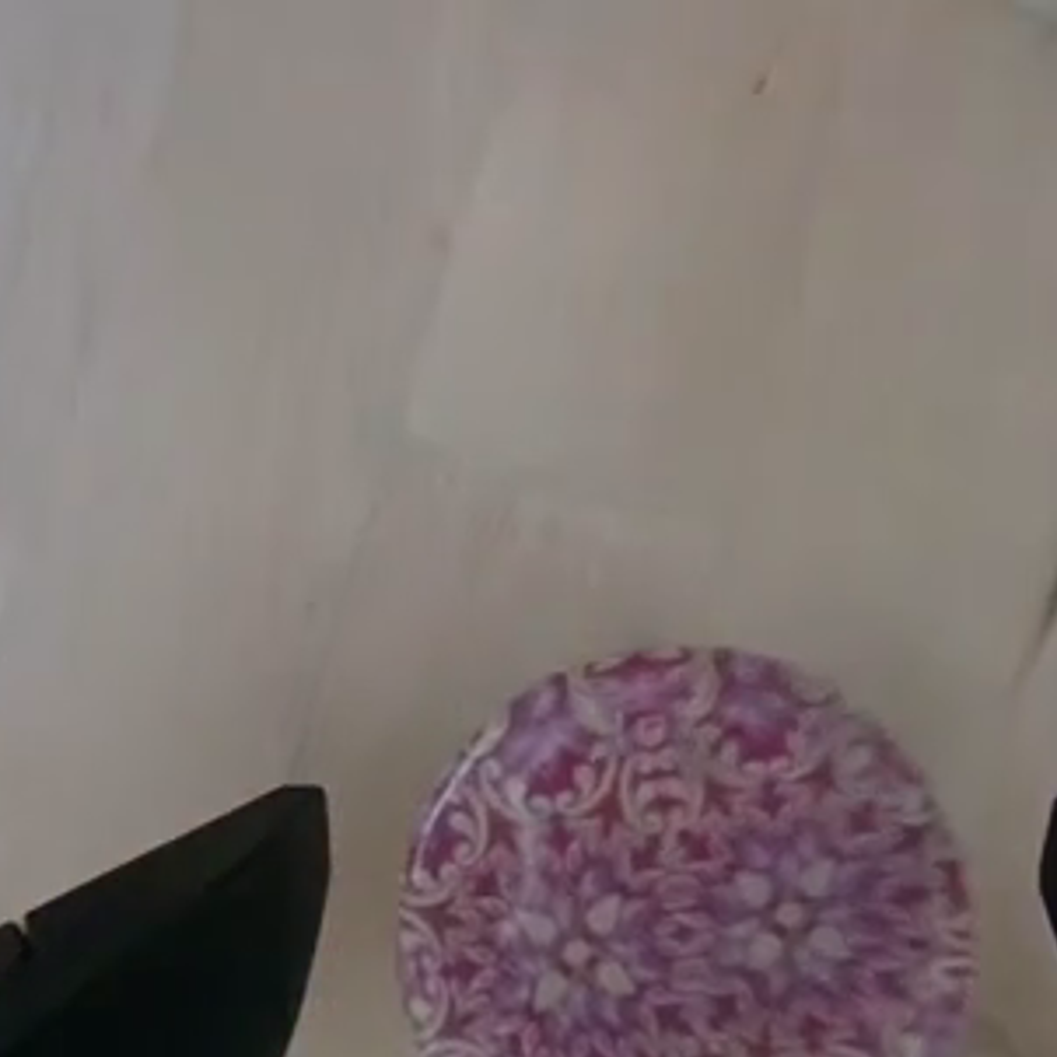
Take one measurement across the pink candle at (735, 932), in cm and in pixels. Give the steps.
Physical size ≈ 5.7 cm
Edges: (400, 932), (971, 932)
Apparent size = 971 − 400 = 571 px
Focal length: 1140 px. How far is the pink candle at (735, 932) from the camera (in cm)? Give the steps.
Distance = focal length × physical size ÷ apparent size = 1140 × 5.7 ÷ 571 = 11.4 cm
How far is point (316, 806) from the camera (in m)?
0.104
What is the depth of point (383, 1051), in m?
0.159
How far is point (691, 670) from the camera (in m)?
0.116
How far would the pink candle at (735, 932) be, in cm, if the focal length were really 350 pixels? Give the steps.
Distance = focal length × physical size ÷ apparent size = 350 × 5.7 ÷ 571 = 3.5 cm
